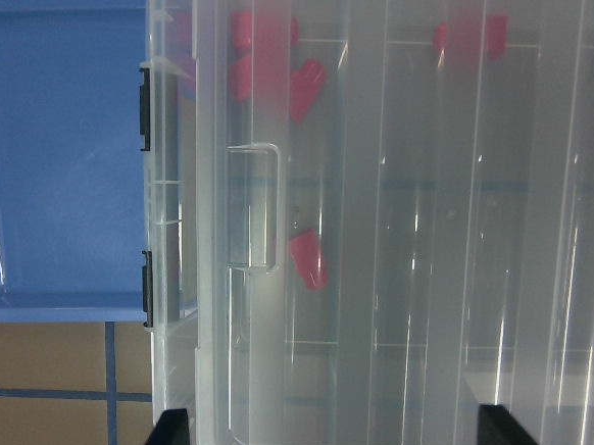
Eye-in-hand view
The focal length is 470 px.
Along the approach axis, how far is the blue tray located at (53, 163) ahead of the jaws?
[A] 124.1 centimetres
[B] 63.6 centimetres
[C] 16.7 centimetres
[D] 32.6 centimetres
[D]

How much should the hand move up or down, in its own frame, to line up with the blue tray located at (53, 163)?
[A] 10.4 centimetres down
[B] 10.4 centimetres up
[B]

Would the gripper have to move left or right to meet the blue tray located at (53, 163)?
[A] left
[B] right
[A]

